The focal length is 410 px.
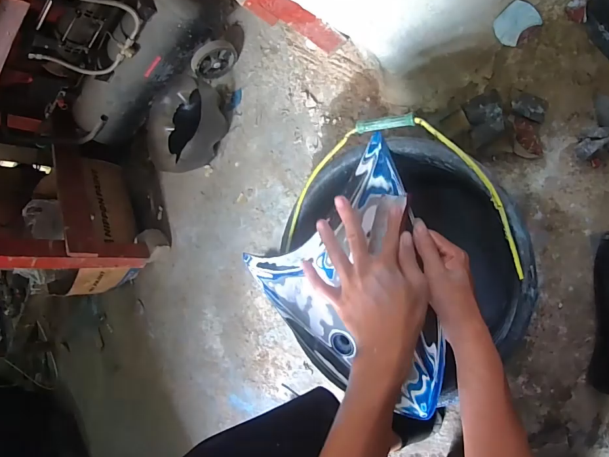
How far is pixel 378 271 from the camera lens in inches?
14.92

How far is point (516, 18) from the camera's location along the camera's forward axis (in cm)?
55.5

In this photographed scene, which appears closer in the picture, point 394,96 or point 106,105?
point 394,96

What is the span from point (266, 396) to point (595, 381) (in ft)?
2.37

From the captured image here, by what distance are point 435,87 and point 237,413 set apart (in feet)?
2.99

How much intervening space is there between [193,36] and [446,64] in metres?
0.57

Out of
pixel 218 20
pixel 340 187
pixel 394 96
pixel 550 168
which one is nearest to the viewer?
pixel 340 187

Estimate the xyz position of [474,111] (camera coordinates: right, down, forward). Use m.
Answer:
(0.293, -0.204, 0.638)

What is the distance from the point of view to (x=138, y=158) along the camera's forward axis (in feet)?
3.93

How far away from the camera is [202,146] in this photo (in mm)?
900

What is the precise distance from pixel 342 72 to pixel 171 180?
581 mm

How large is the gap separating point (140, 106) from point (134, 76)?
99 millimetres

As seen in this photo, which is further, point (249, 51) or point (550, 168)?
point (249, 51)

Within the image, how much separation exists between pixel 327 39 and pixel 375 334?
563 mm

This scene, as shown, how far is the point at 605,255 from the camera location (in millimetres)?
494

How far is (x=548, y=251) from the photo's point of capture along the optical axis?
57.2 centimetres

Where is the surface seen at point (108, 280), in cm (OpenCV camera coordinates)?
(-55.6, 14.7, 103.9)

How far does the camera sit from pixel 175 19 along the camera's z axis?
2.580ft

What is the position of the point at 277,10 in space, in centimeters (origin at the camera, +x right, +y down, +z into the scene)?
(-5.0, -35.1, 58.4)

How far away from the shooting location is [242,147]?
95.2cm

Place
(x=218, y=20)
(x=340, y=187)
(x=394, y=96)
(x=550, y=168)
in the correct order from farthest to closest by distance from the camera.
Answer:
(x=218, y=20) > (x=394, y=96) > (x=550, y=168) > (x=340, y=187)

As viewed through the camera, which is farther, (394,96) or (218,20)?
(218,20)

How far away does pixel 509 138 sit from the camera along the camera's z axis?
60.3 cm
